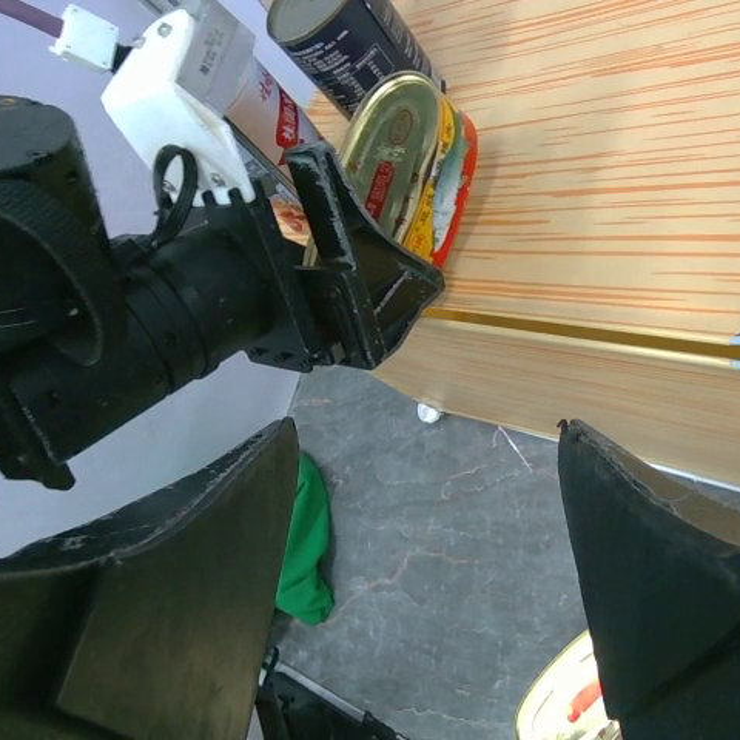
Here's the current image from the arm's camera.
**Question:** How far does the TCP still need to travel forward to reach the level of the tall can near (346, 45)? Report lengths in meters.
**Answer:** 0.304 meters

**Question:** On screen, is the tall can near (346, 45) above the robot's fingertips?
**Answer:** yes

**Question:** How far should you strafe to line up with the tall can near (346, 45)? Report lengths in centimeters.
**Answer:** 5.0 centimeters left

